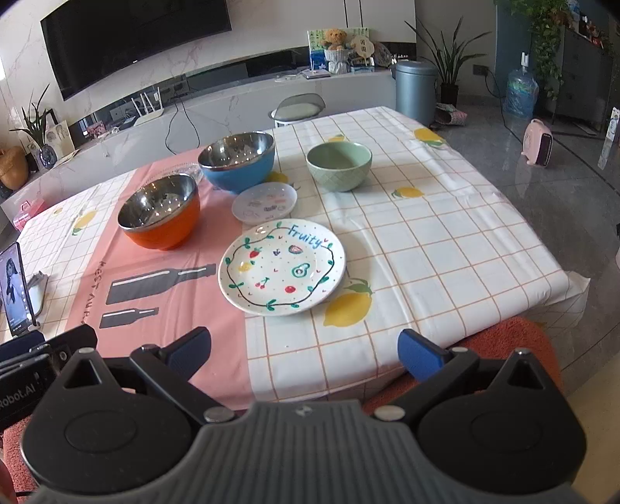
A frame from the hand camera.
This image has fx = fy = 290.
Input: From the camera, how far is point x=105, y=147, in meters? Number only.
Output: 1.348
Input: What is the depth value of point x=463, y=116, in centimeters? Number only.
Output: 138.6
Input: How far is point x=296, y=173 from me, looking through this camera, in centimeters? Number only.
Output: 46.5
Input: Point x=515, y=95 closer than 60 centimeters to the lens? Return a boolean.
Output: false
